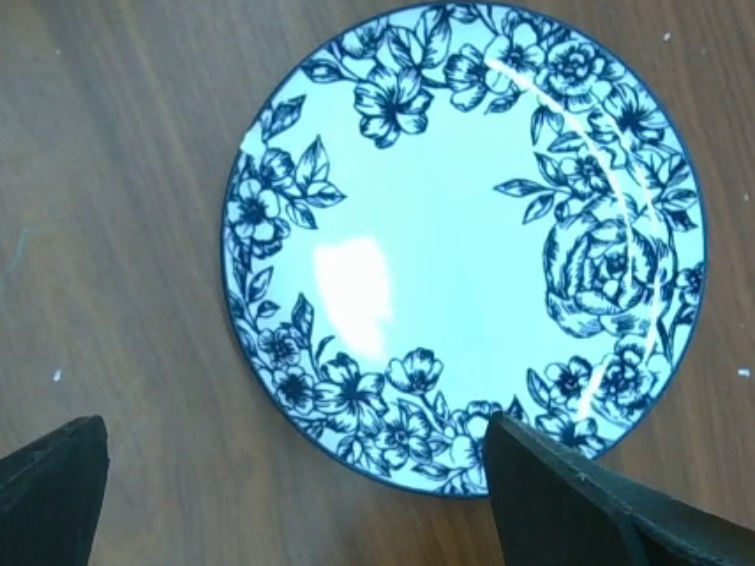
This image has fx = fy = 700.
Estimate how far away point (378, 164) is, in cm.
31.3
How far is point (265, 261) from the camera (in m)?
0.305
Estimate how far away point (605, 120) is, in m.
0.313
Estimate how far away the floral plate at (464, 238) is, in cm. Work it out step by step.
True size ≈ 21.5 cm
Opposite edges: (233, 323), (690, 166)
Size in the image = √((690 − 233)² + (323 − 166)²) = 483 px
Distance = focal length × true size ÷ size in the image = 700 × 21.5 ÷ 483 = 31.2 cm
